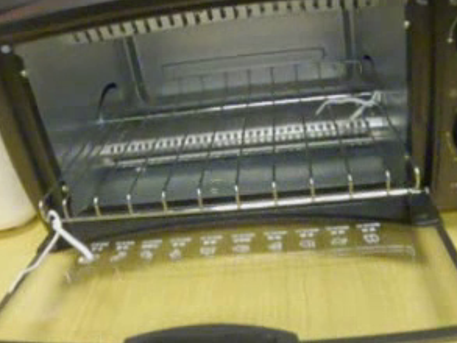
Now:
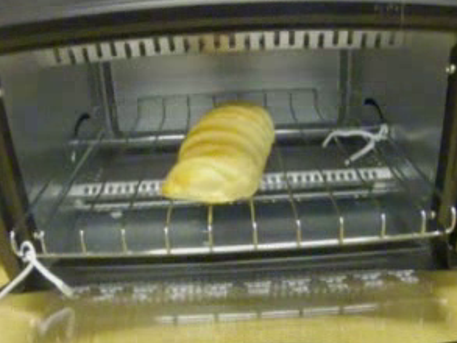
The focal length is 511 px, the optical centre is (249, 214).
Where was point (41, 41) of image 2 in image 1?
[56, 28]
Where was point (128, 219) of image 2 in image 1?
[150, 172]
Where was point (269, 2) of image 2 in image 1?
out of view
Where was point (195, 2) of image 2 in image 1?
out of view
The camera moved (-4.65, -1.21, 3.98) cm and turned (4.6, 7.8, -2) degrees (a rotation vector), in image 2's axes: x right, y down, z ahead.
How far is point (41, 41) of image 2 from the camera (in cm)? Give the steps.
Match in image 1: (56, 28)
Lens distortion: too large to triangulate
Depth by eye ≈ 20.4 cm
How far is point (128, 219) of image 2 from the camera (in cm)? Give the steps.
Match in image 1: (150, 172)
Lens distortion: too large to triangulate
Depth by eye ≈ 32.4 cm
